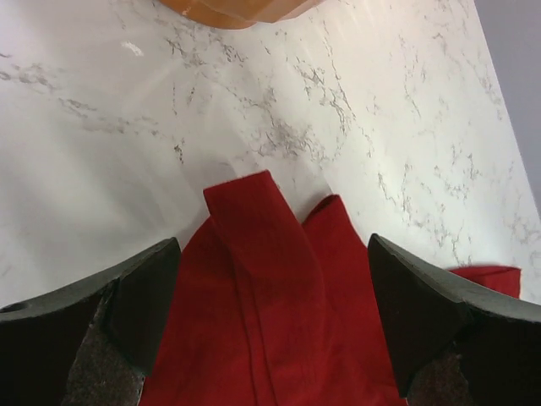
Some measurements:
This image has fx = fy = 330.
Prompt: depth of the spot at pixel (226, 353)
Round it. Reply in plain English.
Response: Roughly 0.16 meters from the viewpoint.

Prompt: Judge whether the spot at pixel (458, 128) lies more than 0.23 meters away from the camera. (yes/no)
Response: yes

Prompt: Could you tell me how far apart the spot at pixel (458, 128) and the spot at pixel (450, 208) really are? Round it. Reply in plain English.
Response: It's about 0.07 meters.

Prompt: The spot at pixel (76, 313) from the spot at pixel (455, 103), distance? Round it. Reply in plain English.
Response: Somewhere around 0.32 meters.

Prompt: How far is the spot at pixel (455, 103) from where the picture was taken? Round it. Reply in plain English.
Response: About 0.29 meters from the camera.

